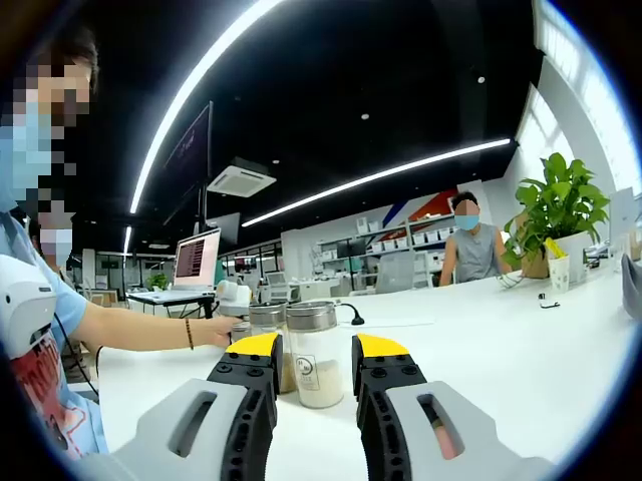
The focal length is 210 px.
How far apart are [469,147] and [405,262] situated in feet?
8.889

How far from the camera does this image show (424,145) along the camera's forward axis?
3.071 metres

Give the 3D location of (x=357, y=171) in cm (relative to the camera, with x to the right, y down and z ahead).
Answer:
(73.3, -130.9, 389.4)

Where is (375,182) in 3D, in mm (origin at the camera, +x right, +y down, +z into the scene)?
(1254, -1272, 4508)

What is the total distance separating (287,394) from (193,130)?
0.957m

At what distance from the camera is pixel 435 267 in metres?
2.655

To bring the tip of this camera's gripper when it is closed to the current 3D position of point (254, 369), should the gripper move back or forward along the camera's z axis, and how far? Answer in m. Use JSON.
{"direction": "back", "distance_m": 0.055}

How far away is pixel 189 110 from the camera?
173.6cm

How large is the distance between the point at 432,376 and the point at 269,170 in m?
3.591

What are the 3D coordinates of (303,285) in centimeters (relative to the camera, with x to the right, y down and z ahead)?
(-28.0, 79.0, 361.1)

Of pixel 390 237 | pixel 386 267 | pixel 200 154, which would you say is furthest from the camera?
pixel 390 237

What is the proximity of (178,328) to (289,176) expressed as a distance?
145.27 inches

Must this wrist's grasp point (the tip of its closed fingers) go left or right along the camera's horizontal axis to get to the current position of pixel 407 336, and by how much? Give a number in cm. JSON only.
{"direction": "right", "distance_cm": 17.0}

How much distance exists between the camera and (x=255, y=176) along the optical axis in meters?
3.155

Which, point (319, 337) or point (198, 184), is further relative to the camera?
point (198, 184)

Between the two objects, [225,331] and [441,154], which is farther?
[441,154]

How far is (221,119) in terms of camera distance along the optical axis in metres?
2.042

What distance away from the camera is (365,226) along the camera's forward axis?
18.183 ft

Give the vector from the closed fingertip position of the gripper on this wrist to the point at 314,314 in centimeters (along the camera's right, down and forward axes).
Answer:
(-1.6, 1.8, 7.2)

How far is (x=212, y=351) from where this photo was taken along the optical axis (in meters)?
0.381

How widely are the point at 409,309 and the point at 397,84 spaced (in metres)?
2.398

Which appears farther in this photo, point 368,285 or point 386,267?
point 368,285

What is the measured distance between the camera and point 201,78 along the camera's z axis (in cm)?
119.0

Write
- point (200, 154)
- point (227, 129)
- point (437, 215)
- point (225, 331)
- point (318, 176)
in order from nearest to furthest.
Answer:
point (225, 331), point (200, 154), point (227, 129), point (318, 176), point (437, 215)

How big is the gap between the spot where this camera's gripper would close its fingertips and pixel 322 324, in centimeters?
7.9

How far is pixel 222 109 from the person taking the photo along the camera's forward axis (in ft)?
6.200

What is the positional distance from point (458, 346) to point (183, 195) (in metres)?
0.990
